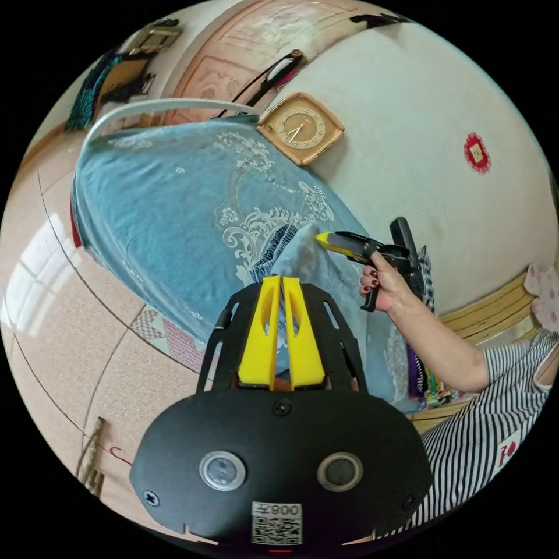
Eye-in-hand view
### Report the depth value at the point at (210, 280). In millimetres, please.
~327 millimetres.

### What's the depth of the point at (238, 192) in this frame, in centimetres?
~47.6 centimetres.

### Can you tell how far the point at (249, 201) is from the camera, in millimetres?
~491 millimetres.

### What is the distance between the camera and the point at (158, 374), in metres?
~0.636 metres.

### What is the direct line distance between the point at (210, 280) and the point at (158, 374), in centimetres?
~75.3 centimetres.

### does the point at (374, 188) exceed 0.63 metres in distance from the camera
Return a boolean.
True

